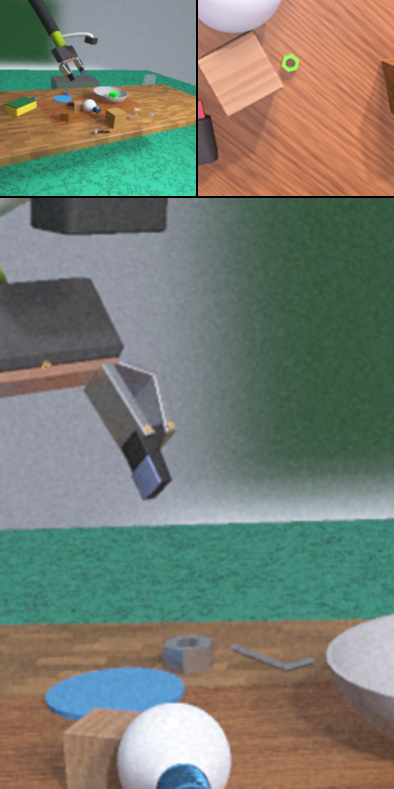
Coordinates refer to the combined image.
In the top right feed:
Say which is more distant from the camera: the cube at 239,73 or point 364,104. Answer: It would be point 364,104.
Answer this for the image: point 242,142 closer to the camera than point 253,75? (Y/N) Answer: N.
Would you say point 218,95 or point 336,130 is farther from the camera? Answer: Point 336,130 is more distant.
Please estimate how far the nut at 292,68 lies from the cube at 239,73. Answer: Estimated: 4.5 centimetres.
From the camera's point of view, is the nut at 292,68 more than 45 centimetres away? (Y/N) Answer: N.
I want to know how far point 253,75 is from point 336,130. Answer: Best guess: 7.7 centimetres.
